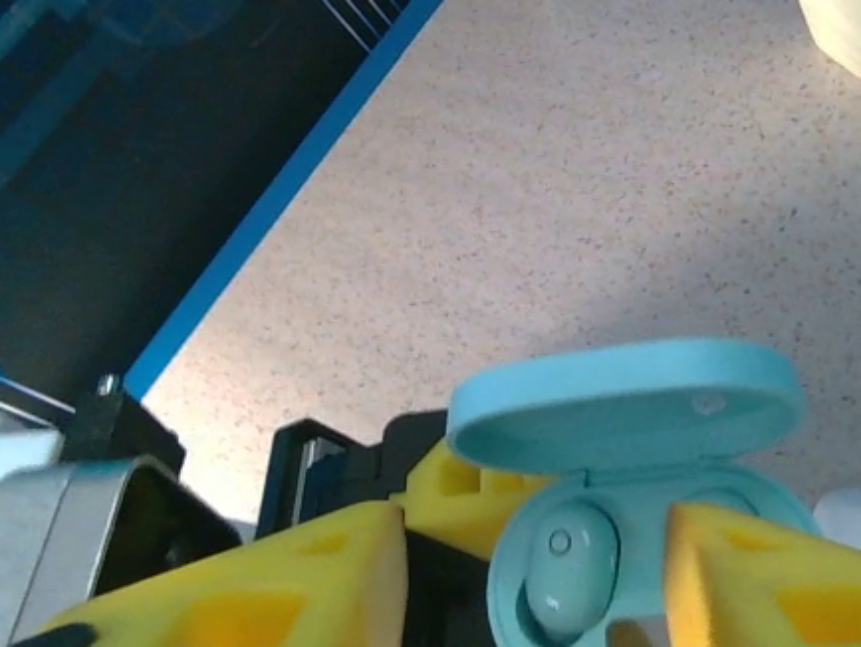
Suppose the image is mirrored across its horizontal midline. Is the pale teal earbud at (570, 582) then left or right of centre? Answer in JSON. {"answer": "right"}
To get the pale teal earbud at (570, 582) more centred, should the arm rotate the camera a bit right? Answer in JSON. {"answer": "yes"}
